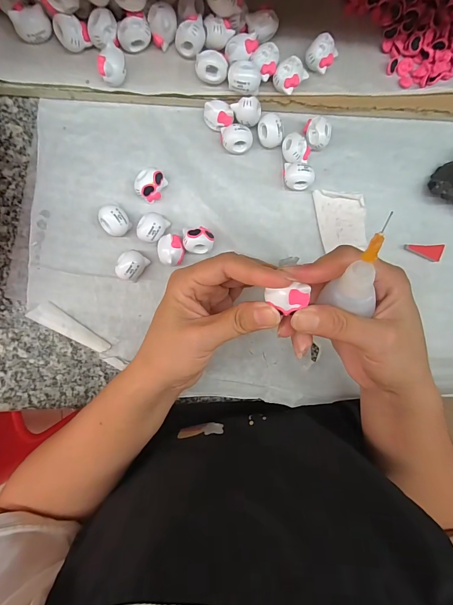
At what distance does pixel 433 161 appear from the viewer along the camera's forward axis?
0.946ft

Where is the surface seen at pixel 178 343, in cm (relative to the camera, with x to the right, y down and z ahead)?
(-2.9, 2.5, 19.0)

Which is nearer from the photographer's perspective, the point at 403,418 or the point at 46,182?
the point at 403,418

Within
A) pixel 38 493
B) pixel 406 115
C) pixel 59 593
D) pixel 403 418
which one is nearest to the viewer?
pixel 59 593

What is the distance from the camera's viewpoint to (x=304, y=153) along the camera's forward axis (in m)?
0.266

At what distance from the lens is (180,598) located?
0.512 feet

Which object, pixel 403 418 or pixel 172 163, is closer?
pixel 403 418

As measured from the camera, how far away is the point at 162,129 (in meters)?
0.270

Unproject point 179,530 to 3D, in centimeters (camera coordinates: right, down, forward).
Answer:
(-2.8, 13.6, 18.8)

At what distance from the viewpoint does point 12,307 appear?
26.9 centimetres

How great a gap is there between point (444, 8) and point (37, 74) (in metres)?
0.334

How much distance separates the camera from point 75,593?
0.549 feet

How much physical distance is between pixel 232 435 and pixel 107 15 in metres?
0.341

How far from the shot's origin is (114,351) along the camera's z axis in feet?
0.895

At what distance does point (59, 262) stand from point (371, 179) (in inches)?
11.14

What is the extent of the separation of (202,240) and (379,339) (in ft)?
0.495

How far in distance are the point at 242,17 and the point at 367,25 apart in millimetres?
112

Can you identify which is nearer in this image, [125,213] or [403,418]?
[403,418]

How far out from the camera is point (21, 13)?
23.1 centimetres

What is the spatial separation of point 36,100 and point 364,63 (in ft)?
0.918

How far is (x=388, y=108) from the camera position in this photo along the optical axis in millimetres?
275

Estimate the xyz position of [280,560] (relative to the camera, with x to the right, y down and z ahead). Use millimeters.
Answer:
(31, 147, 180)

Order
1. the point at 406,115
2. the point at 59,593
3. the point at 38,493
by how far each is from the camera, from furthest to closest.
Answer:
the point at 406,115 → the point at 38,493 → the point at 59,593
